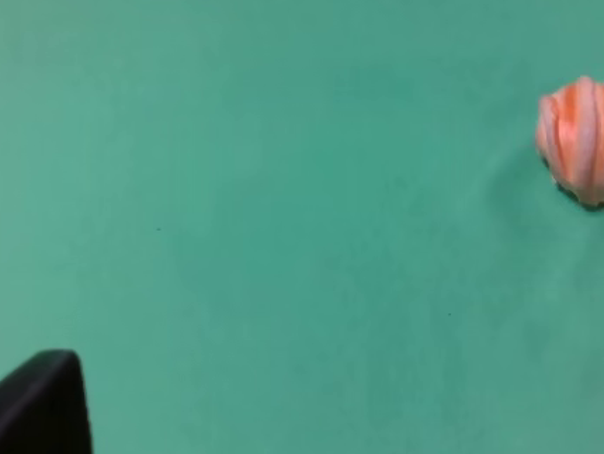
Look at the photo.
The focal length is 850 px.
The camera sees the spot at pixel column 316, row 187 at a depth of twelve inches.
The z-distance from the camera to the spot at pixel column 225, row 241 is twelve inches.
The spot at pixel column 354, row 128 is at a depth of thirteen inches.
